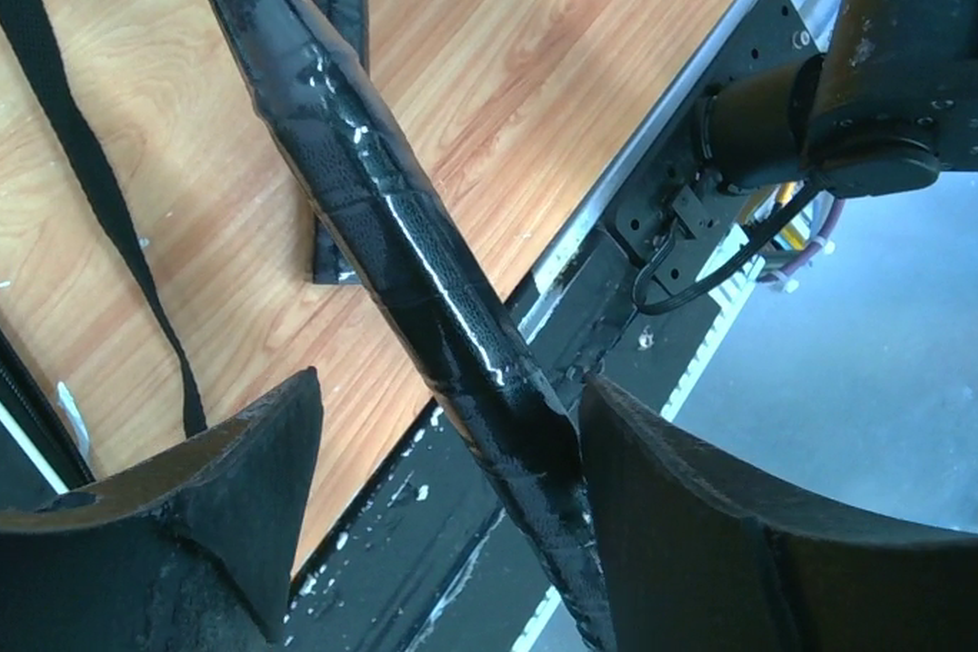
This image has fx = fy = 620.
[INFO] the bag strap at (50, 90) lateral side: left
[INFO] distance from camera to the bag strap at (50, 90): 21.8 cm
